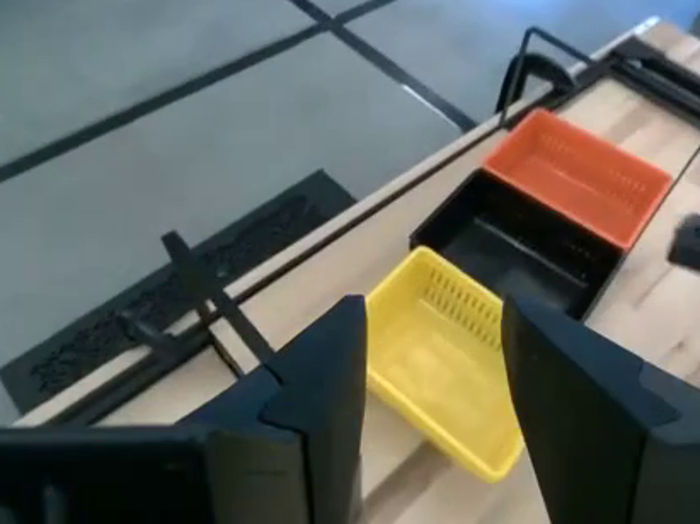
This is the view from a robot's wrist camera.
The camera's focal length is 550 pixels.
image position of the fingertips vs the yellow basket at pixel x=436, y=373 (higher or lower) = higher
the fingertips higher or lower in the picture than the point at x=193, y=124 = lower
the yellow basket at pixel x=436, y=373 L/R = right
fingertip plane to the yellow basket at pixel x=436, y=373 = 303 mm
